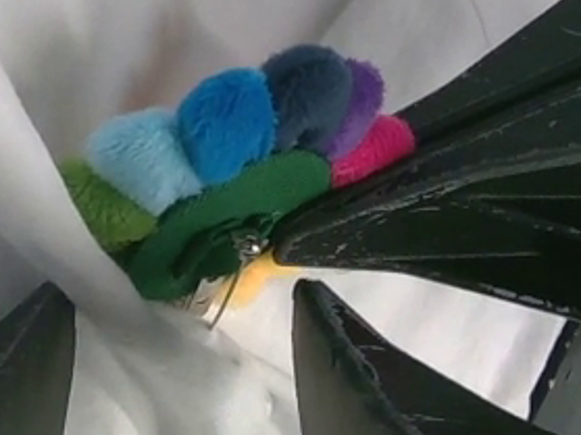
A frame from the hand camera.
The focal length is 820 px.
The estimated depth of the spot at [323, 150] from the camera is 146 millimetres.
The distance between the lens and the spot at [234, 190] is 136 millimetres.
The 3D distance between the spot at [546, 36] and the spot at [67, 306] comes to 101 millimetres.
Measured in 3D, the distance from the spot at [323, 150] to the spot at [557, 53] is 47 millimetres.
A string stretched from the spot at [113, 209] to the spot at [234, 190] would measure 21 millimetres.
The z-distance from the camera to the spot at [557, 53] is 154 millimetres.
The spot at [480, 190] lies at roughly 161 millimetres from the camera.
